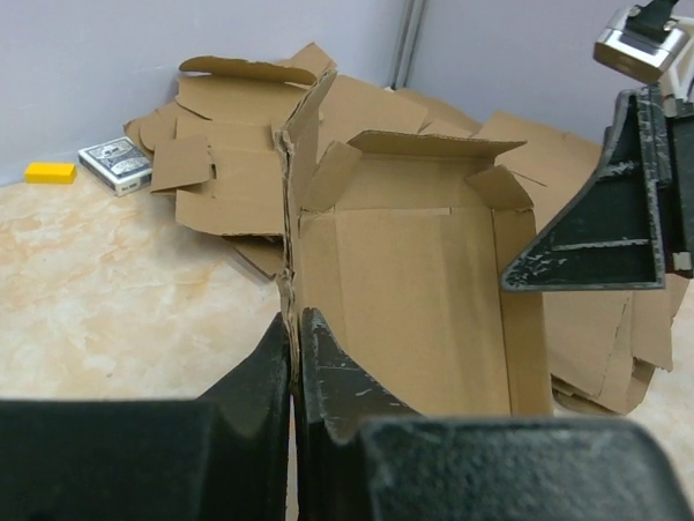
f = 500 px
1. How far is point (x=485, y=317) from where the picture was taken?
[A] 327 mm
[B] 695 mm
A
2. Point (x=117, y=292) is how far from the camera?
[A] 267 mm
[B] 430 mm
B
3. what depth is point (x=102, y=179) at
[A] 549 mm
[B] 956 mm
A
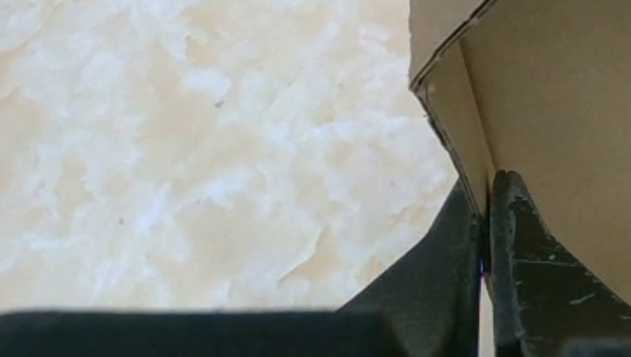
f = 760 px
4. How far is point (x=274, y=119) from where the picture was taken?
[A] 233 mm
[B] 157 mm
[C] 344 mm
[D] 510 mm
C
5. Point (x=276, y=255) is how far from the camera?
[A] 314 mm
[B] 222 mm
[C] 445 mm
A
6. what depth is point (x=176, y=82) at
[A] 371 mm
[B] 673 mm
A
